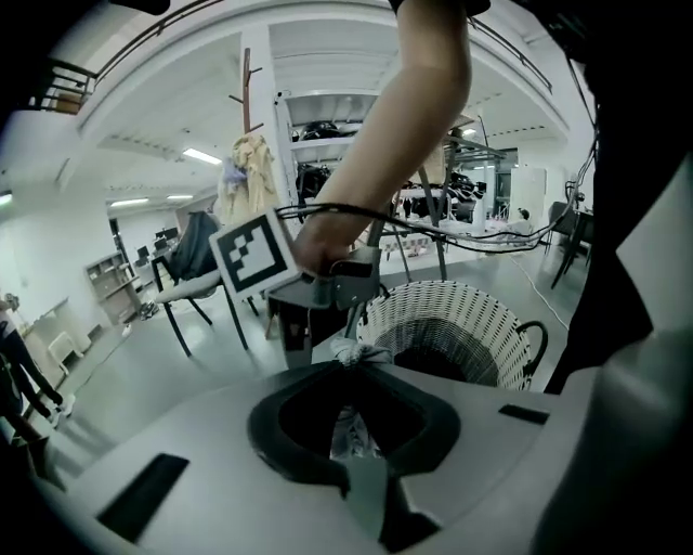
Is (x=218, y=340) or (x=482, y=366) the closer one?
(x=482, y=366)

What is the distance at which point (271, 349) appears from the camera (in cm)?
82.2

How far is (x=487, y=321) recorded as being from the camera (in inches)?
14.77

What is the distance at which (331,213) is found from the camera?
155mm

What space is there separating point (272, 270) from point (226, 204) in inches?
31.83

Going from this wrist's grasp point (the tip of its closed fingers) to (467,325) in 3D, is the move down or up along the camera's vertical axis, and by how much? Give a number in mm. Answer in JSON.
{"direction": "down", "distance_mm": 92}

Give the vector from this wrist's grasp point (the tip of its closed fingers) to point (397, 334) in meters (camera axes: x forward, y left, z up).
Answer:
(0.421, -0.171, -0.129)

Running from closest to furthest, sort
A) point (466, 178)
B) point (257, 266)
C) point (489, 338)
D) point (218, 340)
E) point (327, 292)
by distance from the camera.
1. point (257, 266)
2. point (327, 292)
3. point (489, 338)
4. point (218, 340)
5. point (466, 178)

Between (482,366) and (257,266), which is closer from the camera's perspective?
(257,266)

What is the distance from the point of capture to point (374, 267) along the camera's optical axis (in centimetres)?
18.0

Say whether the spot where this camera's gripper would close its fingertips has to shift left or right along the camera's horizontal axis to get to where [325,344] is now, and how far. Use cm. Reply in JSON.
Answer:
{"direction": "left", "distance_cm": 11.3}

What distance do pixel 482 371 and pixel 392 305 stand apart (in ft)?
1.15

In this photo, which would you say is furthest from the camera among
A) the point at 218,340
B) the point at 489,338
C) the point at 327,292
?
the point at 218,340

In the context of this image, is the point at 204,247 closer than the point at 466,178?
Yes

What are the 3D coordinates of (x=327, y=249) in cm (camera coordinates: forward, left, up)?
(17.0, 1.9, 3.3)

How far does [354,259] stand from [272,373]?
0.77 meters

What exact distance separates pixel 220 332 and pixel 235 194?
929 millimetres

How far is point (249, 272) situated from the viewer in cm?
12.4

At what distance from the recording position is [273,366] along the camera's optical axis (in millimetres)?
719

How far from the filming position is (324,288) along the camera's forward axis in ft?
0.49

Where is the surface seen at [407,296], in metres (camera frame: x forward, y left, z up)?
(0.482, -0.191, -0.047)

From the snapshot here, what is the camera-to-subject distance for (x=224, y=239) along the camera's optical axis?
0.383 ft

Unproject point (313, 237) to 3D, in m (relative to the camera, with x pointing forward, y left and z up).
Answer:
(0.163, 0.033, 0.044)

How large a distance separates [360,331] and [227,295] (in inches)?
30.08

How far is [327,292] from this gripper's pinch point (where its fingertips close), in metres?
0.07

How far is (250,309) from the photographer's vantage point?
48.02 inches

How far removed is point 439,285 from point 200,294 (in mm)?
992
